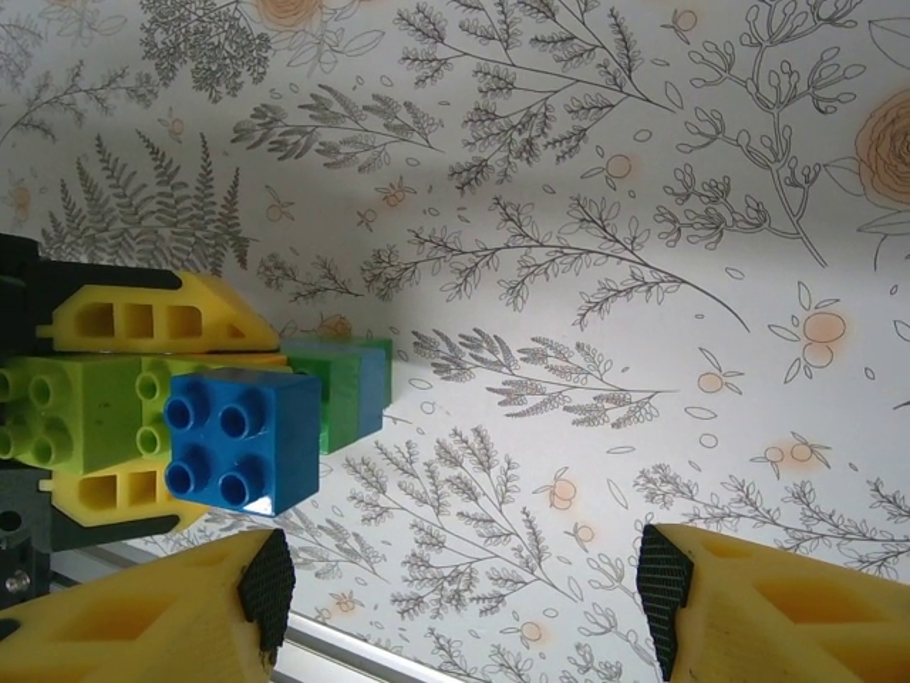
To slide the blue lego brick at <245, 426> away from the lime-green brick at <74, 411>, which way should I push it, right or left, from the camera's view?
right
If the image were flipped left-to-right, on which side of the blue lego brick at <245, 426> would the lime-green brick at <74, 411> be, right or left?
right
